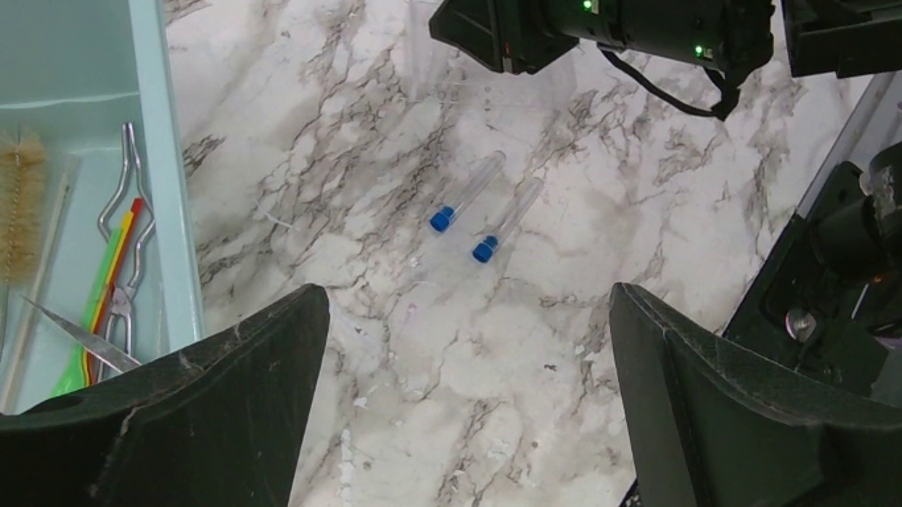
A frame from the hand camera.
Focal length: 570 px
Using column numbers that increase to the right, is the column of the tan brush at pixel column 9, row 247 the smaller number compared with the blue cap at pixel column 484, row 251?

yes

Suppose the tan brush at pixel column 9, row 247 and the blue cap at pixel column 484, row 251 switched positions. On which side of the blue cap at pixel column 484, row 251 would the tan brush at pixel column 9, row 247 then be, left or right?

right

